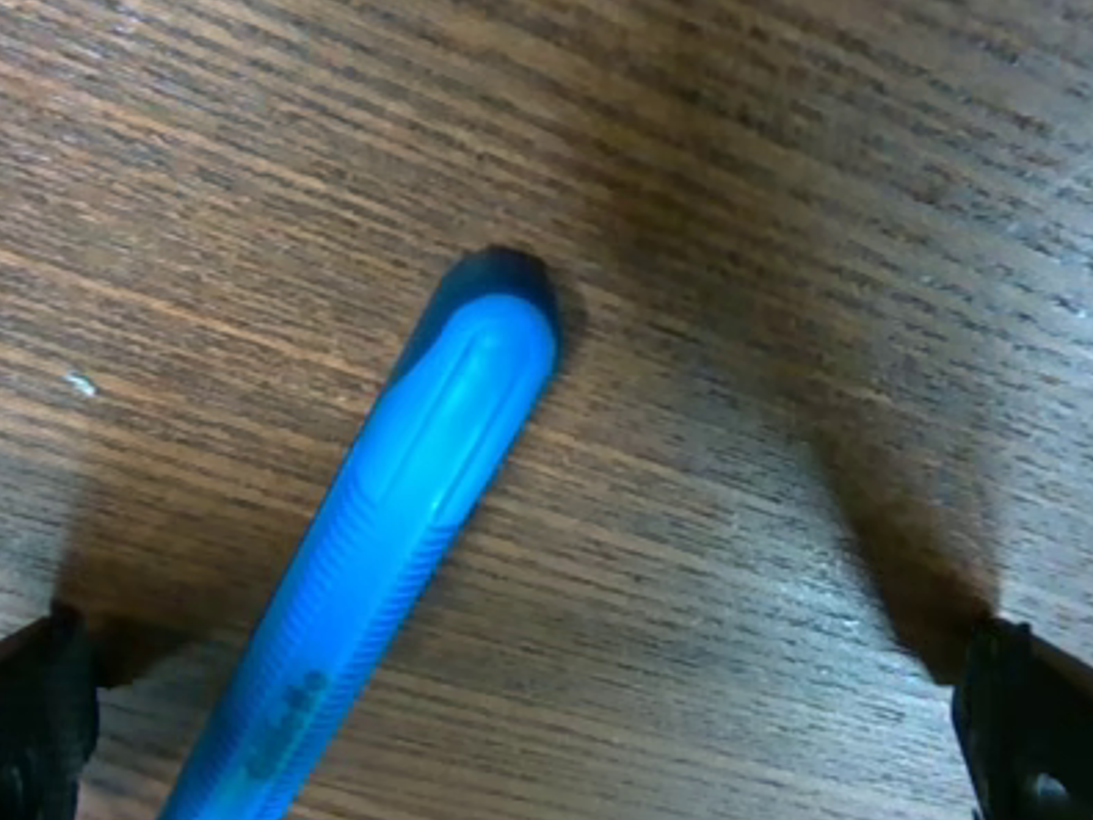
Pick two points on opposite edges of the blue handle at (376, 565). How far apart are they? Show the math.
Physical size ≈ 1.0 cm
Edge pixels: (309, 527), (420, 590)
Apparent size = √((420 - 309)² + (590 - 527)²) = 128 px
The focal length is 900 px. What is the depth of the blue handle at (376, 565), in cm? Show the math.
Depth = focal length · physical size / apparent size = 900 · 1.0 / 128 = 7.0 cm
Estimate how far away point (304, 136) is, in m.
0.07
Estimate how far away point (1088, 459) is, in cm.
8.4
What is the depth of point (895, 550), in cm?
8.9
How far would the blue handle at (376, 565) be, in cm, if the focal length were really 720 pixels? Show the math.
Depth = focal length · physical size / apparent size = 720 · 1.0 / 128 = 5.6 cm
